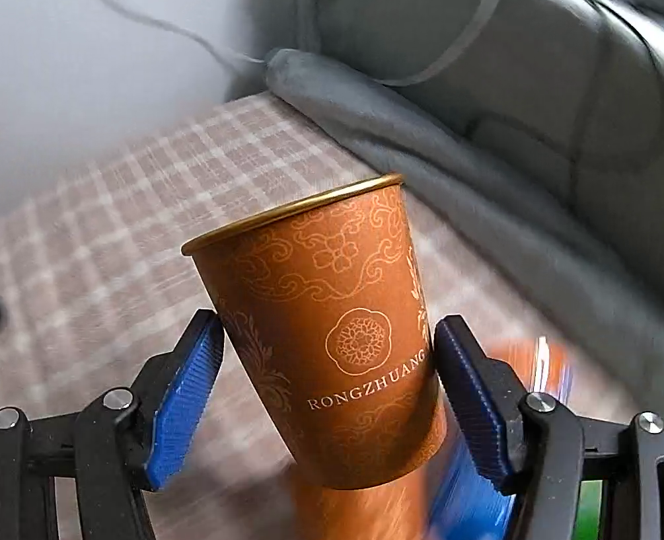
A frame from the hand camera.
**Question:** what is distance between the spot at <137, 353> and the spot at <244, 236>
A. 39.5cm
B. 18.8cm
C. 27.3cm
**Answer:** B

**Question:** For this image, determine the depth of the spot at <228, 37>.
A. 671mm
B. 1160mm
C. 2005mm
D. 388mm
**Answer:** D

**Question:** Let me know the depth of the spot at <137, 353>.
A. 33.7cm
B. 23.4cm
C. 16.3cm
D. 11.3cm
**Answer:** B

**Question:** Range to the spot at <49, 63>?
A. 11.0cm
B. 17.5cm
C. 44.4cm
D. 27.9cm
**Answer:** D

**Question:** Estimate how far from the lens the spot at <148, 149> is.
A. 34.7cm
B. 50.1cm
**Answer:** A

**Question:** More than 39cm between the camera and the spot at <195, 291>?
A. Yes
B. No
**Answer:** B

